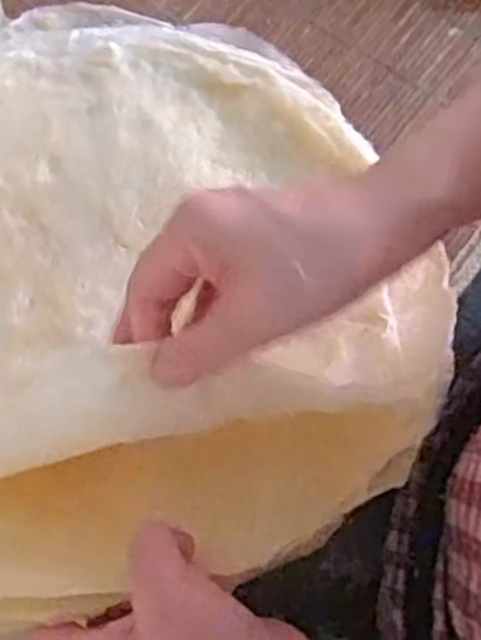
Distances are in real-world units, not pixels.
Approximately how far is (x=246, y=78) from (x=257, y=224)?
0.232 m

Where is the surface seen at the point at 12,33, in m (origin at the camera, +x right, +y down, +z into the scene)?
(-0.147, -0.184, 0.512)

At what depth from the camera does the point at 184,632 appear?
0.304 meters

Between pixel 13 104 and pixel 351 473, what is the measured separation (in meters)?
0.297

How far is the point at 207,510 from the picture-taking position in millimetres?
363

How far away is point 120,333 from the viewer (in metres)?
0.328

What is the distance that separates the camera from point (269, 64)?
19.85 inches

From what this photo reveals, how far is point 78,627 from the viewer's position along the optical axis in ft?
1.118

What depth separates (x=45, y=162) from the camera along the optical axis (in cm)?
48.8

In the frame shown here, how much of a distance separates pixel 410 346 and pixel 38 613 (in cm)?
20.7

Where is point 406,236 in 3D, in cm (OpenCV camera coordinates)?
(5.9, -3.1, 29.9)

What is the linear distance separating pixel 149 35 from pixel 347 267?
0.925 ft

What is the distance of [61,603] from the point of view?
0.344m

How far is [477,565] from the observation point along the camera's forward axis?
36.4cm

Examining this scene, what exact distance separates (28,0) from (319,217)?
0.340 metres

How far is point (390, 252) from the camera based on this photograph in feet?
0.985

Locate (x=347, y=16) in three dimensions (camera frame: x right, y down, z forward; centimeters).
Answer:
(6.9, -19.6, 52.3)
